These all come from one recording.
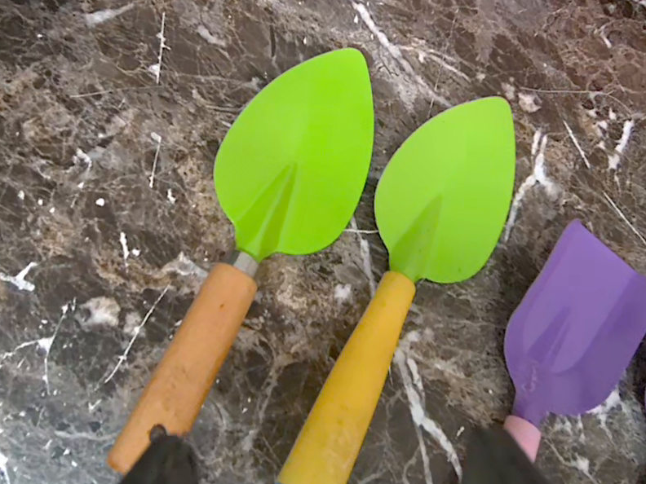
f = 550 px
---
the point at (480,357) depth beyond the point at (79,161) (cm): 5.5
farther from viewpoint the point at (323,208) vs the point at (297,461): point at (323,208)
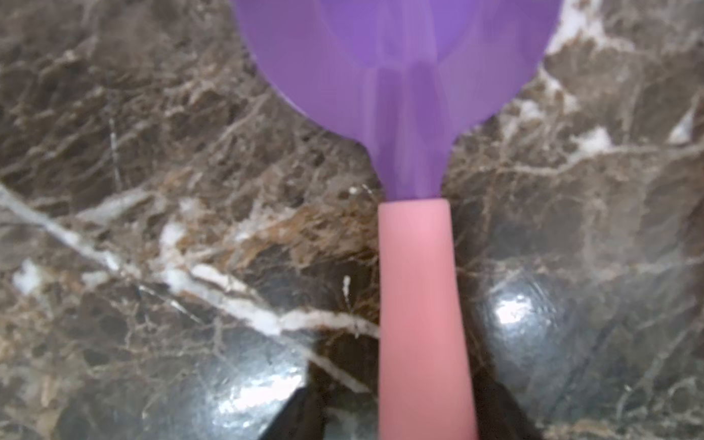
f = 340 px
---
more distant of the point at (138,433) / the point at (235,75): point at (138,433)
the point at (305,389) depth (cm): 9.4
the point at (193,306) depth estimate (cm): 10.3
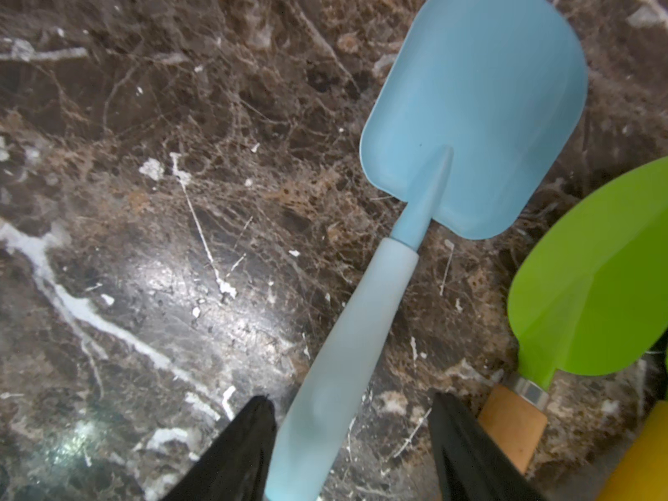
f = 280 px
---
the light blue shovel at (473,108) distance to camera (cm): 10.8
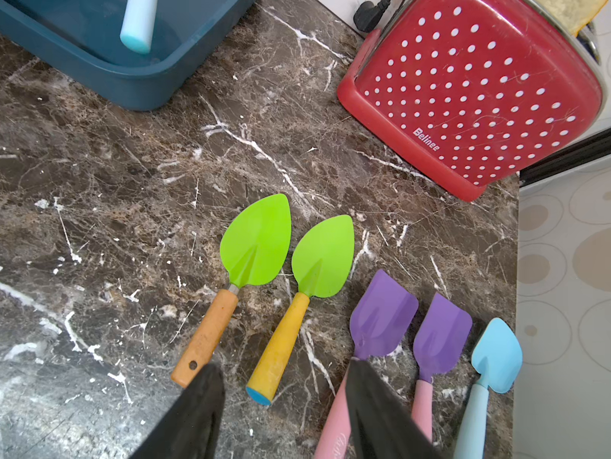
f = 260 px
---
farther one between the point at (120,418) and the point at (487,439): point at (487,439)
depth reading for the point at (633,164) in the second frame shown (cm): 7.9
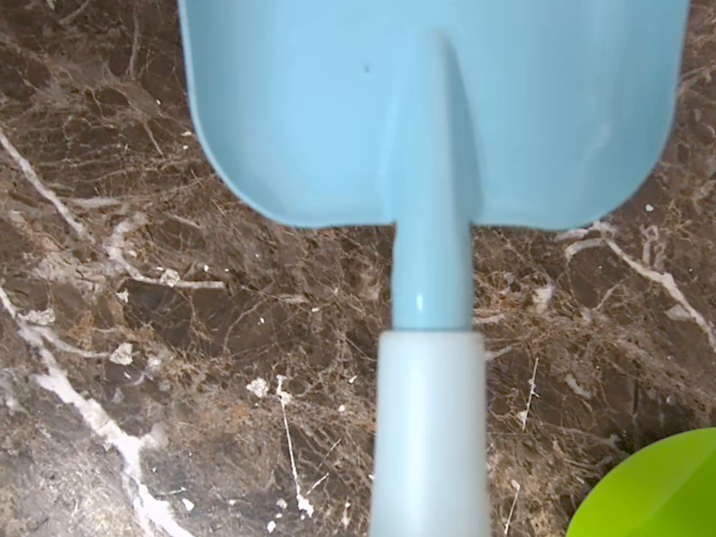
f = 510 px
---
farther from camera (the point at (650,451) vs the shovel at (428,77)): point at (650,451)
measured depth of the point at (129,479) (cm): 23.9
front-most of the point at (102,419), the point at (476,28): point at (476,28)
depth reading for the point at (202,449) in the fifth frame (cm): 24.1
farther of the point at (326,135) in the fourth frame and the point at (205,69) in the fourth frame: point at (326,135) in the fourth frame
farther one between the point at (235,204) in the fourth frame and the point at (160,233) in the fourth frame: point at (235,204) in the fourth frame
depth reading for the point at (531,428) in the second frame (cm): 7.2
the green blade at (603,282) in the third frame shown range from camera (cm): 12.0
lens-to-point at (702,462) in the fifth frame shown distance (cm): 21.9
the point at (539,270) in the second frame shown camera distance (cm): 8.7
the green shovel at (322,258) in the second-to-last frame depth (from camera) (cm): 31.4
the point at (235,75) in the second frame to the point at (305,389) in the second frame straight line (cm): 7.8
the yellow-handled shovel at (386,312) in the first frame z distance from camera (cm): 26.4
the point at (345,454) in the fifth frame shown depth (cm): 23.8
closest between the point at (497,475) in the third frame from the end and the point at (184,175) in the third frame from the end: point at (497,475) in the third frame from the end
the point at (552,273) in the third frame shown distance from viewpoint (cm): 11.8
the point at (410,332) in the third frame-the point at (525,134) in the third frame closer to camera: point at (525,134) in the third frame
